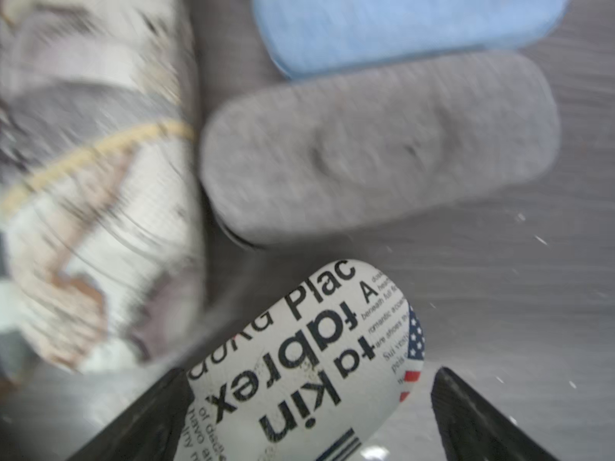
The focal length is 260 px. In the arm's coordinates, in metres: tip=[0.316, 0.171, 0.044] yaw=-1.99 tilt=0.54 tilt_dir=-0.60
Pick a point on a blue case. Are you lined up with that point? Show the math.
Blue case: at (322, 35)
Where the gripper would land: (320, 379)
Offset right in the picture: about 0.000 m
Offset up in the picture: about 0.123 m
Picture right, in the arm's axes = (cos(yaw), sin(yaw)) = (cos(-1.99), sin(-1.99)) = (-0.407, -0.913)
Picture up, in the arm's axes = (-sin(yaw), cos(yaw)) = (0.913, -0.407)
Move = offset right * picture right + offset up * picture up = 0.000 * (-0.407, -0.913) + 0.123 * (0.913, -0.407) = (0.112, -0.050) m
New position = tip + move = (0.316, 0.171) + (0.112, -0.050) = (0.428, 0.121) m
Length of the move = sqrt(0.112^2 + (-0.050)^2) = 0.123 m
Lined up (within 0.02 m)? 0.123 >= 0.02, so no
